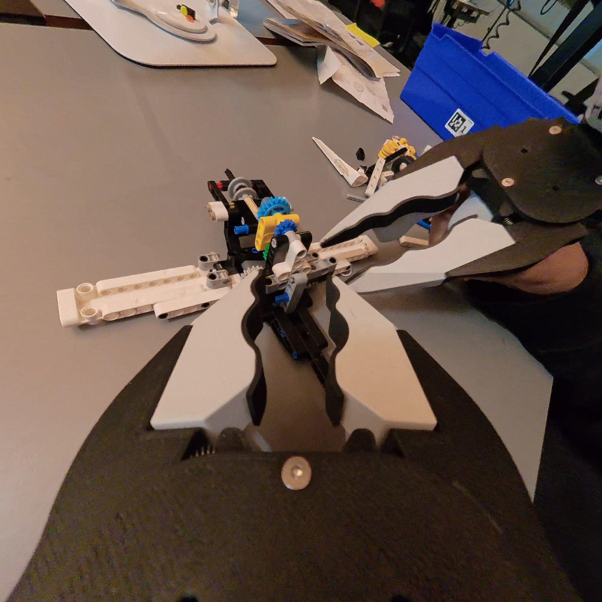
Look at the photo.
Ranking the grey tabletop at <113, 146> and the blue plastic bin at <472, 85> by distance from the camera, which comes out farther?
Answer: The blue plastic bin
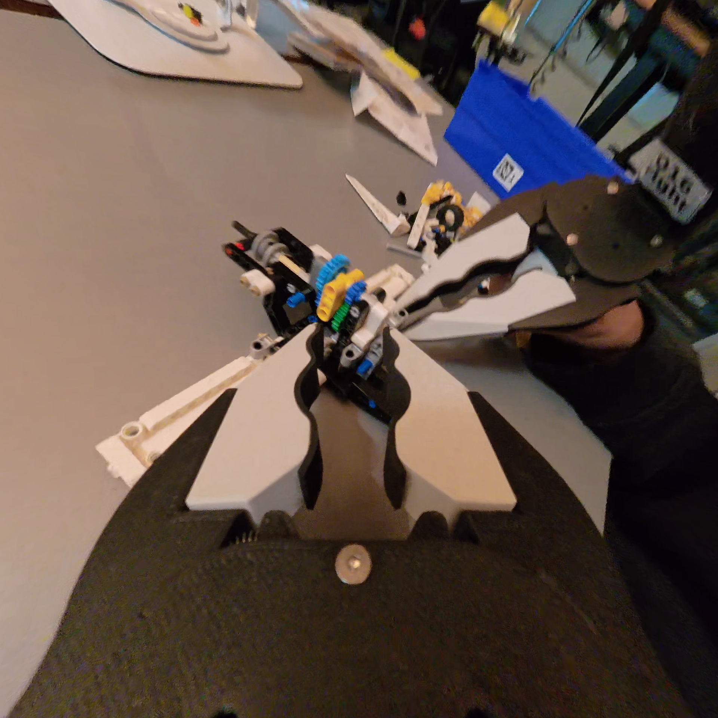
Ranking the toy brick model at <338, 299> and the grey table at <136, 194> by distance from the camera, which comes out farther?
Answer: The grey table
